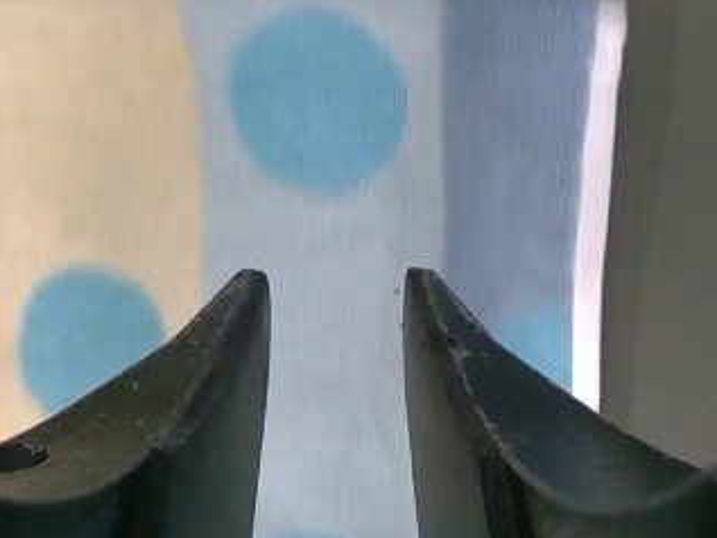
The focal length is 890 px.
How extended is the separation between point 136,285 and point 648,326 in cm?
13.0

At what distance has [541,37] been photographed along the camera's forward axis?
20.0 centimetres

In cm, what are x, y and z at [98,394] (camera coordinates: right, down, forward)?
(-2.7, 1.3, 9.4)

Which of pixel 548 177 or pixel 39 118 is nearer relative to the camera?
pixel 548 177

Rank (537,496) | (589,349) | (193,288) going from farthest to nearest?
(193,288) > (589,349) > (537,496)

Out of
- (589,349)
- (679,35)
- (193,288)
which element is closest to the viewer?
(679,35)

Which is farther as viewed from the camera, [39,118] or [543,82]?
[39,118]

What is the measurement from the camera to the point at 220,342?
0.356 ft

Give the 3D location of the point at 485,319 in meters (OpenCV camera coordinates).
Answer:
(0.031, 0.012, 0.219)

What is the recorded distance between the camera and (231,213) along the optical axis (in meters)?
0.23

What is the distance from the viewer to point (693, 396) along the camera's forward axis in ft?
0.70

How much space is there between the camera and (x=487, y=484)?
0.232 feet

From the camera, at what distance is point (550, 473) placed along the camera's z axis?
72mm

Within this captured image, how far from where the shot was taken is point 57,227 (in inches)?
9.39

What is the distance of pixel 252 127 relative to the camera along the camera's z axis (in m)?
0.22

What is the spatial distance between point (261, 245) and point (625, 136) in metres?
0.09

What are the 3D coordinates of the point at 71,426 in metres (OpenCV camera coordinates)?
(-0.027, 0.015, 0.085)

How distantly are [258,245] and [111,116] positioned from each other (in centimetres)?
5.1

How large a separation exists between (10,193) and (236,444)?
0.16 meters

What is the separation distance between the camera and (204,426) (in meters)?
0.09

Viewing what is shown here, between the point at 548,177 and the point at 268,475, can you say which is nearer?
the point at 548,177

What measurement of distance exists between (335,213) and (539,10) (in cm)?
6.9
